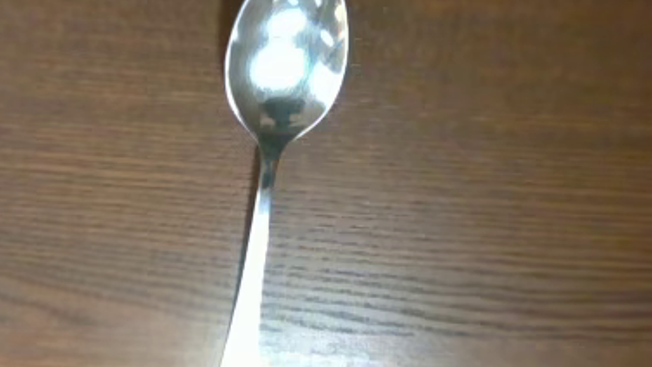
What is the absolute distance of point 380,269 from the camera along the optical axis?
0.762 feet

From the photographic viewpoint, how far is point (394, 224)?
22.8cm

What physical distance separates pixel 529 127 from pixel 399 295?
83 millimetres

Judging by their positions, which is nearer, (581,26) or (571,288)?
(581,26)

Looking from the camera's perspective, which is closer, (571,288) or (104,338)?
(104,338)

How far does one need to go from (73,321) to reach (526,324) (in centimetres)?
19.0

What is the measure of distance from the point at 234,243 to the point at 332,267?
0.133 ft

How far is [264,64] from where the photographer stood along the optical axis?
0.606 ft

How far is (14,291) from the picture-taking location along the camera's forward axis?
20.9 centimetres

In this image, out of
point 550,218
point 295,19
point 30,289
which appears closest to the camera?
point 295,19

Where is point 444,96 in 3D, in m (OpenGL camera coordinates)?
(0.043, 0.032, -0.215)

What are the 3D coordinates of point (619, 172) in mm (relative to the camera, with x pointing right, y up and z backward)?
(114, 4, -236)

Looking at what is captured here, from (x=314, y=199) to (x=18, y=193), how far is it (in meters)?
0.113

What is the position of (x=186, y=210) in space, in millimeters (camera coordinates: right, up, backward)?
(-54, -10, -211)

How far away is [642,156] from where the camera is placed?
9.29 inches

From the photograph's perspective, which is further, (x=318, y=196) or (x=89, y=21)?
(x=318, y=196)

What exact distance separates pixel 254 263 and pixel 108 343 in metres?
0.070

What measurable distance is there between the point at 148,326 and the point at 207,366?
31 millimetres

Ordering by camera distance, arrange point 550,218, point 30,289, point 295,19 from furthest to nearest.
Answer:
point 550,218
point 30,289
point 295,19

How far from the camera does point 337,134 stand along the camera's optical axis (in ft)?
0.698

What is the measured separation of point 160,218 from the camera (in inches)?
8.29

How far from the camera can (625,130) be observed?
0.231 m

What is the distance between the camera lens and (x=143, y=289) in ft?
0.714
